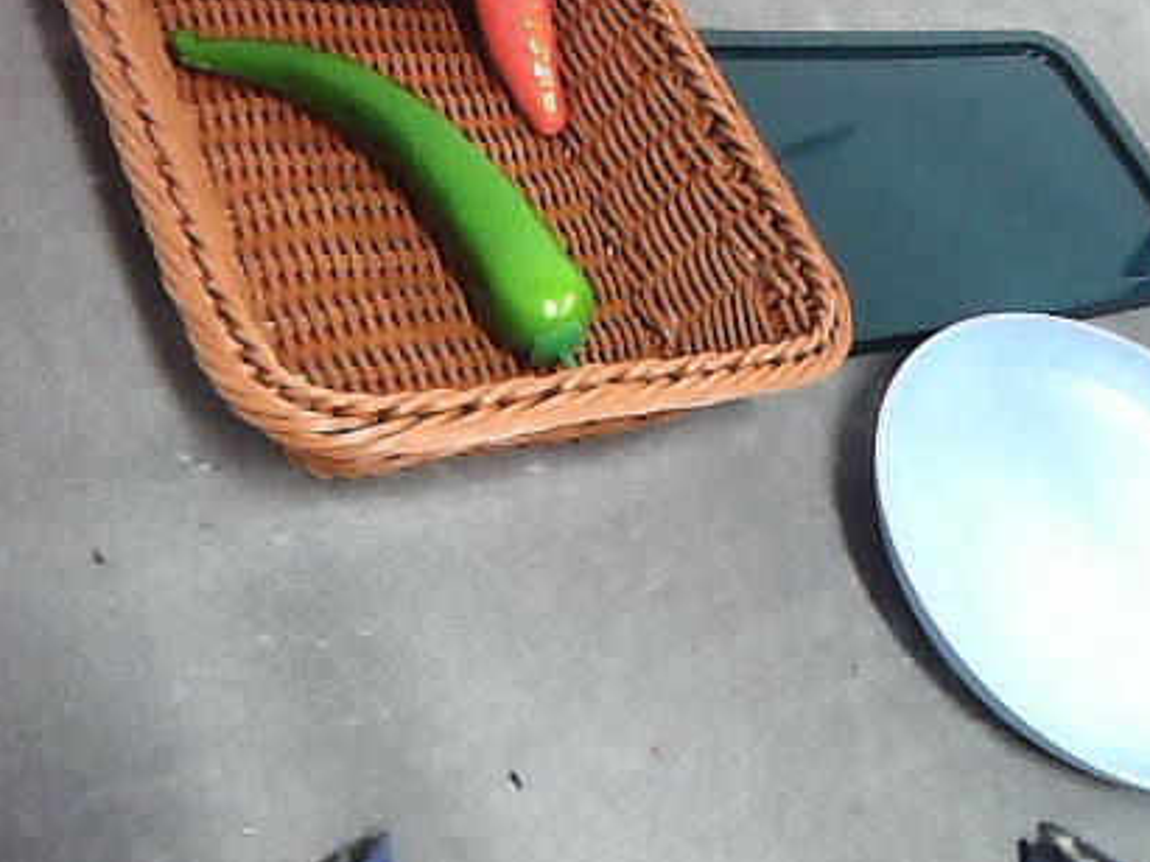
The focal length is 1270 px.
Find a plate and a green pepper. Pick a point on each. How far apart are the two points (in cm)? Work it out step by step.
Plate: pixel (1112, 558), depth: about 48.2 cm
Green pepper: pixel (527, 289), depth: about 37.7 cm
Offset in the image plane: about 21.9 cm
Depth offset = 48.2 - 37.7 = 10.5 cm
Distance = sqrt(offset in the image plane^2 + depth offset^2) = sqrt(21.9^2 + 10.5^2) = 24.3 cm
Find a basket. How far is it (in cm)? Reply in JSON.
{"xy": [334, 331], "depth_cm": 38.2}
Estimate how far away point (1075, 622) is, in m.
0.458
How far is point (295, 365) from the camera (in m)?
0.369
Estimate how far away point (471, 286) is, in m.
0.391
